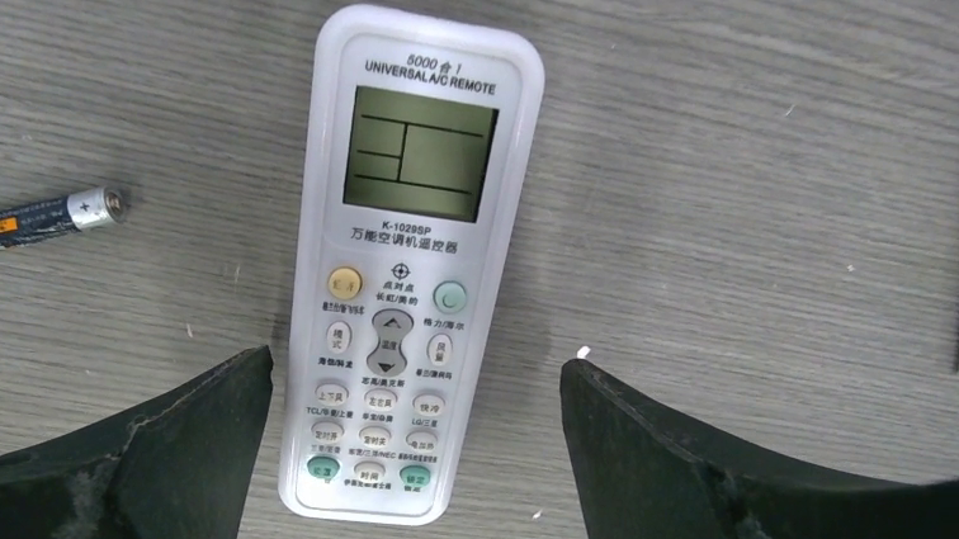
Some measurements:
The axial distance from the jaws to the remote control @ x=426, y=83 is 2.7 cm.
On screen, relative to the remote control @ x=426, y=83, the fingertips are lower.
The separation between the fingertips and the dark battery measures 10.3 cm.
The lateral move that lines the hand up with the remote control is 0.4 cm right.
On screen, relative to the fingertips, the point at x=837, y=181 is higher.
